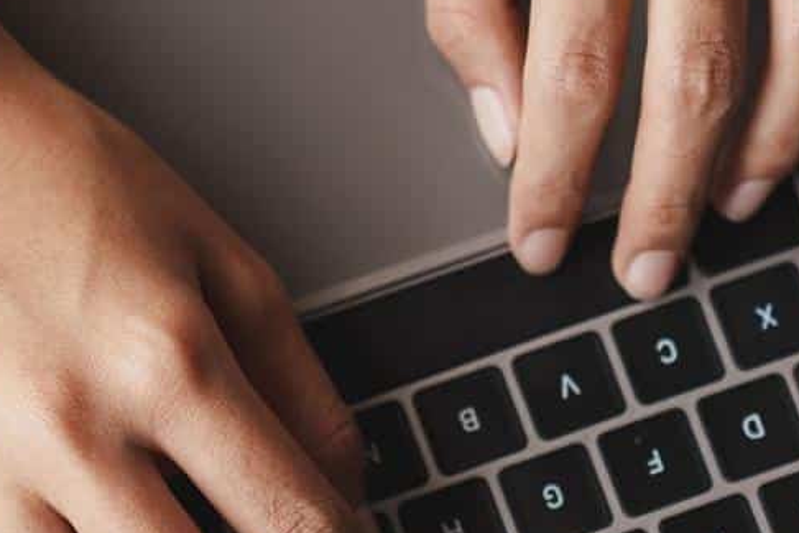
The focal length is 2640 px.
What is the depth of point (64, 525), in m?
0.456
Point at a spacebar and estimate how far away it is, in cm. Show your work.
Position in the image: (461, 316)
Endpoints: (324, 362), (609, 270)
Size in the image = √((609 - 324)² + (362 - 270)²) = 299 px
Real size ≈ 5.3 cm
Distance from the camera = focal length × real size / size in the image = 2640 × 5.3 / 299 = 46.8 cm
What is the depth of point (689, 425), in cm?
46.8
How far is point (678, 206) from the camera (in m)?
0.458
